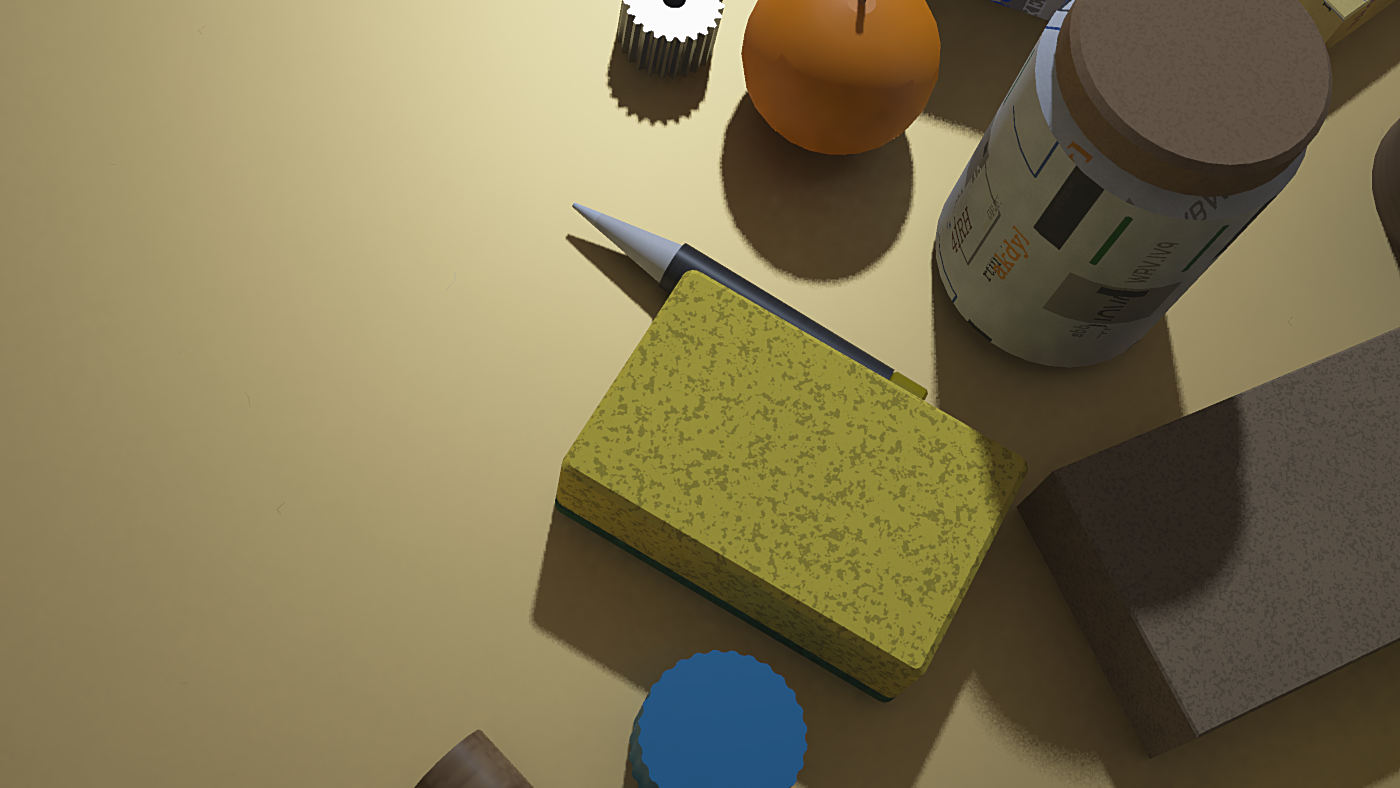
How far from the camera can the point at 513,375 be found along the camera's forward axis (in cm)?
49.8

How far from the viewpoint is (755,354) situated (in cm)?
47.1

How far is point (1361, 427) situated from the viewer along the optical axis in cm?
49.2

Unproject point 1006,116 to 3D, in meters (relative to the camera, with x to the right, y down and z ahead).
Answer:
(0.086, -0.078, 0.462)

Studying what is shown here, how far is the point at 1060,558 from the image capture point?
488 mm

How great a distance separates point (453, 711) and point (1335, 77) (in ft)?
1.245

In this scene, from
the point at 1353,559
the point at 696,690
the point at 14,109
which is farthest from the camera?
the point at 14,109

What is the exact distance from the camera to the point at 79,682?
0.446 metres

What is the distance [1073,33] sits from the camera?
42.2 cm

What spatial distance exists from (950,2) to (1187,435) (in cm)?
18.3

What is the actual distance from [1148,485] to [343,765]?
24.1 cm

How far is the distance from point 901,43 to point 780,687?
0.197 meters

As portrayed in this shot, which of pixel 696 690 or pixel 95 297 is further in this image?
pixel 95 297

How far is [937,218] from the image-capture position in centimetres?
54.0

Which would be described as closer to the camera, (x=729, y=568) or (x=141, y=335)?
(x=729, y=568)

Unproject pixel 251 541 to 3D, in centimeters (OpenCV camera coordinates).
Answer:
(-12.8, 4.2, 46.7)

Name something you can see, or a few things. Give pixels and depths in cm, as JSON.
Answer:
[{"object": "jar", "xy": [1127, 167], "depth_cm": 42.1}]

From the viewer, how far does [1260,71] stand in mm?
424
